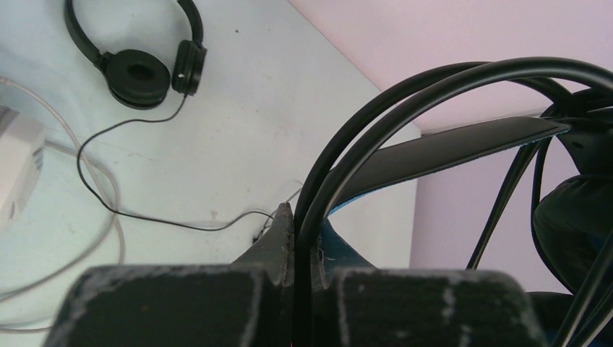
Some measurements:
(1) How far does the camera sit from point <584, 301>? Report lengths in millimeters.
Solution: 125 millimeters
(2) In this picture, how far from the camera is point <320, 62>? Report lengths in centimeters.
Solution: 65.8 centimeters
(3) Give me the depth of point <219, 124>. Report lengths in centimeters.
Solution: 47.7 centimeters
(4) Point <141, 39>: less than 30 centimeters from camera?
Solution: no
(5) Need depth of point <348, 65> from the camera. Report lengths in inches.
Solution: 28.8 inches
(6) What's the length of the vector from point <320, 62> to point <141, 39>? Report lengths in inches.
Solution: 14.1 inches
